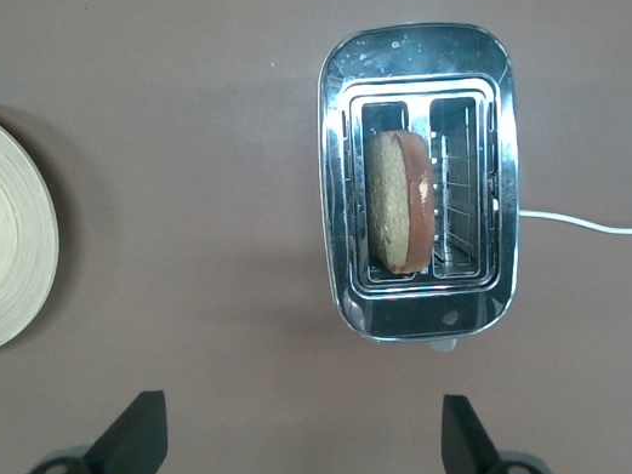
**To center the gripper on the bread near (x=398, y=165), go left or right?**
Right.

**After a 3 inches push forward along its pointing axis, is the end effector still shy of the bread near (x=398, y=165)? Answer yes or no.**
Yes.

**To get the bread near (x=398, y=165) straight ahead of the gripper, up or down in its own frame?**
Up.

